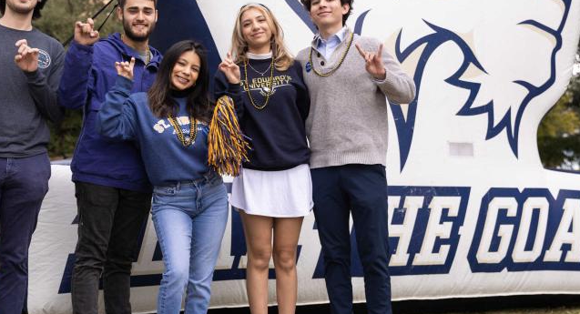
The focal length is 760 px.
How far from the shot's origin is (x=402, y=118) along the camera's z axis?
406 centimetres

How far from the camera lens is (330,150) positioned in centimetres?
310

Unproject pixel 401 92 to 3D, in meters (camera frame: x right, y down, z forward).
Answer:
(0.45, -0.26, 3.08)

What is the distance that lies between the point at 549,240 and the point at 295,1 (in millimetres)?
1921

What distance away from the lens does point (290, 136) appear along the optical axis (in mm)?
3088

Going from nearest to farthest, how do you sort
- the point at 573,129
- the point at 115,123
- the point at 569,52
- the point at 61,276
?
the point at 115,123, the point at 61,276, the point at 569,52, the point at 573,129

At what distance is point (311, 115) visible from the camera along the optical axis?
10.4 ft

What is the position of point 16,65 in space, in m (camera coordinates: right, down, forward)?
(-1.06, -0.36, 2.96)

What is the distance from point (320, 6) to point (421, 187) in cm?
130

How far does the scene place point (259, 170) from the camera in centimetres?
310

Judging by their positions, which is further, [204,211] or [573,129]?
[573,129]

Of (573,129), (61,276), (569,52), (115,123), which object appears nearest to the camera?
(115,123)

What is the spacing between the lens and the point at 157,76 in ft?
9.99

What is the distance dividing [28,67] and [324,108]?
45.9 inches

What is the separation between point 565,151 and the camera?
47.9ft

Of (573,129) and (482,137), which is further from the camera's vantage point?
(573,129)

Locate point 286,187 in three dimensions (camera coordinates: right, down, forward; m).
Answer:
(-0.01, 0.12, 3.10)

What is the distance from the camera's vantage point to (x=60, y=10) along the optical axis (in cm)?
1442

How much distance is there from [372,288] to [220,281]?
0.93 m

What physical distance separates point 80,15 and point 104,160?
12.6m

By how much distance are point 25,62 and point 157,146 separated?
23.0 inches

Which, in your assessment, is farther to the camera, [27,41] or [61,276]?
[61,276]

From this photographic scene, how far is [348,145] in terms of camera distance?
308cm
